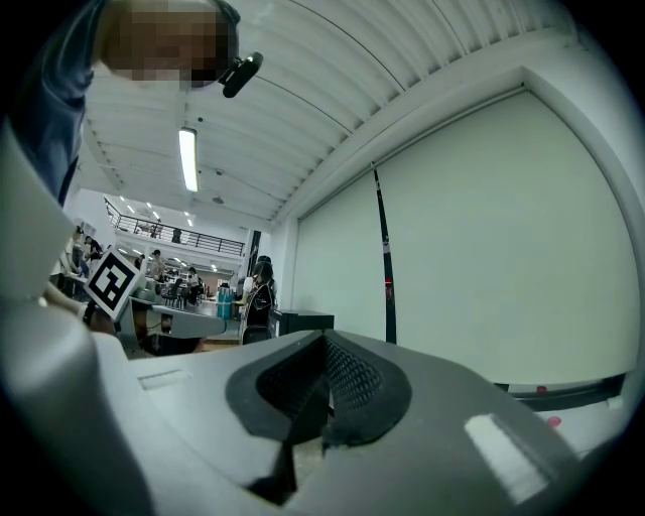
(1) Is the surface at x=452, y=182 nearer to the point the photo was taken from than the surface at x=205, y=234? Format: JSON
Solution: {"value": true}
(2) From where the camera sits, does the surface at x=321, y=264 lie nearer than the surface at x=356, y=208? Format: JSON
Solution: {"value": false}
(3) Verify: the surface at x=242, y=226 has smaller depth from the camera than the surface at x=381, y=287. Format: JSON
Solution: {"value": false}
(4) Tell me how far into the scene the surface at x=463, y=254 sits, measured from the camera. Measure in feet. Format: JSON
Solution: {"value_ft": 2.5}
